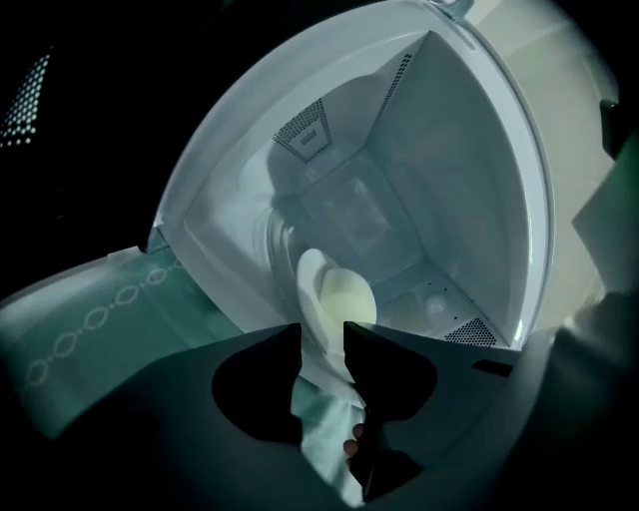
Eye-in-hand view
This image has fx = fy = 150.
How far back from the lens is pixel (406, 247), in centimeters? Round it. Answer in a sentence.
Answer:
Measured from the camera, pixel (406, 247) is 30 cm away.
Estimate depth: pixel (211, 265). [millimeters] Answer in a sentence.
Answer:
In this image, the depth of pixel (211, 265) is roughly 84 mm.
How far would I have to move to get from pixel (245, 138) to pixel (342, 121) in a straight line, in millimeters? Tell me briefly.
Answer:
Straight-line distance, pixel (245, 138) to pixel (342, 121): 139 mm.
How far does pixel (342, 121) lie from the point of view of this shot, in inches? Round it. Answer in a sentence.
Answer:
Measured from the camera, pixel (342, 121) is 5 in away.
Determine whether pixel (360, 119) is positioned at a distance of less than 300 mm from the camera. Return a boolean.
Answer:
true
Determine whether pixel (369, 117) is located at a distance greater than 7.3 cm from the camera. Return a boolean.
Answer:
true
